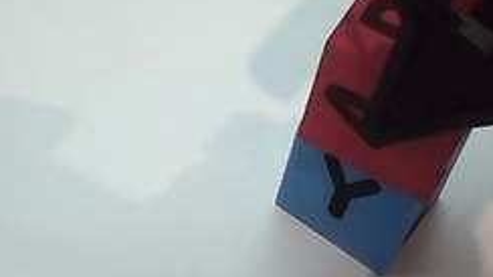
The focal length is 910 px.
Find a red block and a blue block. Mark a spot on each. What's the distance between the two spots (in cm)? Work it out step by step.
Red block: at (415, 166), depth ≈ 30.9 cm
Blue block: at (346, 207), depth ≈ 34.1 cm
Offset in the image plane ≈ 2.7 cm
Depth offset = 34.1 − 30.9 = 3.2 cm
Straight-line distance = √(offset in the image plane² + depth offset²) = √(2.7² + 3.2²) = 4.2 cm
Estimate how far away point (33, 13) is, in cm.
42.9
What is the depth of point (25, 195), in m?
0.35
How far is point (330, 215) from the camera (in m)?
0.35
